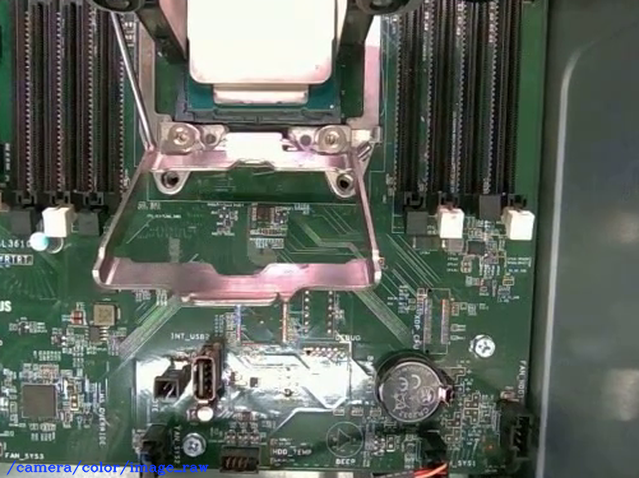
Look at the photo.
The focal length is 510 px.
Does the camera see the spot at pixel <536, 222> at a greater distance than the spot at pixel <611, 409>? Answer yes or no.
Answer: yes
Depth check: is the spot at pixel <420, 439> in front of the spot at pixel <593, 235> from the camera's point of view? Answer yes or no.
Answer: no
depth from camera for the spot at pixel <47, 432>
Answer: Roughly 16.1 cm from the viewpoint.
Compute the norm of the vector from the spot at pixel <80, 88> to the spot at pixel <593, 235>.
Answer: ~15.7 cm
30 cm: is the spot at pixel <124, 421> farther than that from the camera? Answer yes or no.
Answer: no
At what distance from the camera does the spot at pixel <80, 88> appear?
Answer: That's 15.5 cm.
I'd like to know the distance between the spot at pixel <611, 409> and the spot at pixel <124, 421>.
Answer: They're about 14.4 cm apart.
